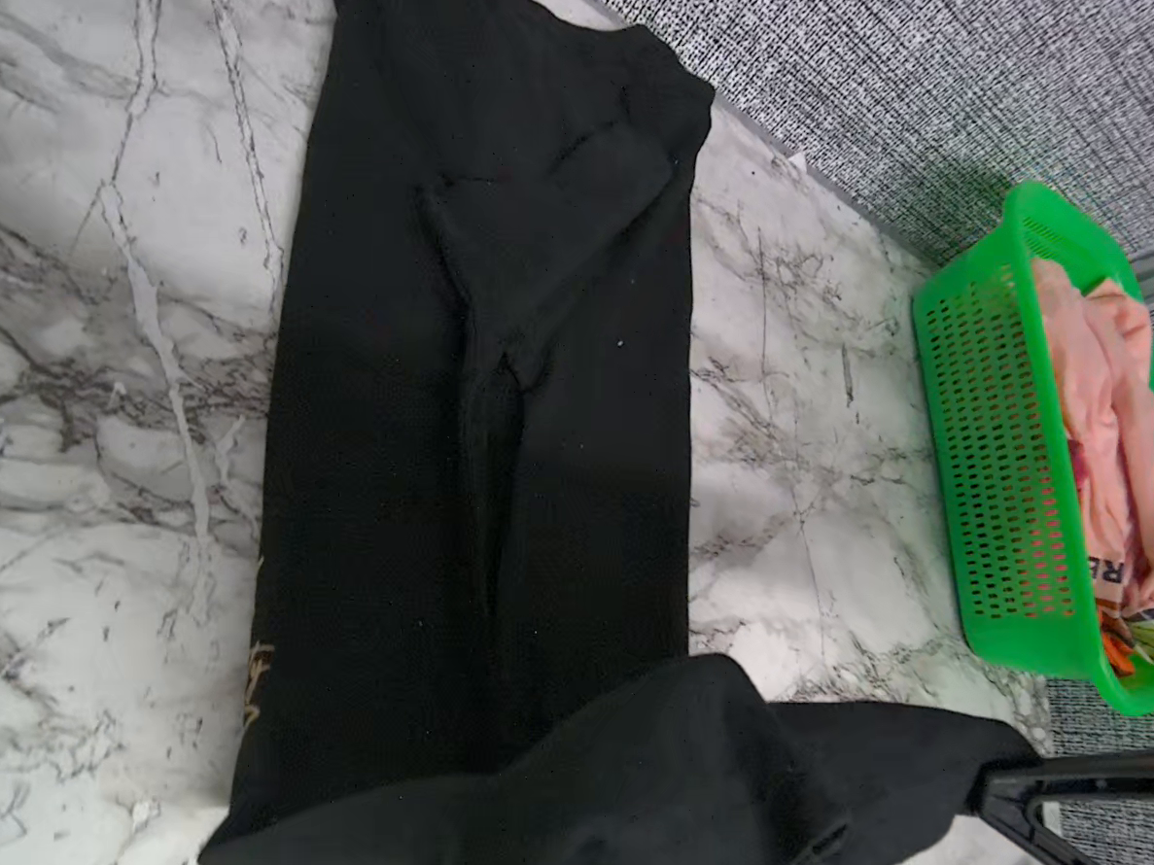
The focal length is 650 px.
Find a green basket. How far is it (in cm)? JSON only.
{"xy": [1006, 477], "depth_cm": 48.3}
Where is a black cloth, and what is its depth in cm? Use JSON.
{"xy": [494, 404], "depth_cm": 31.8}
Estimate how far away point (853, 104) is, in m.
0.494
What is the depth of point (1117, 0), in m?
0.420
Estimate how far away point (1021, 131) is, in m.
0.506
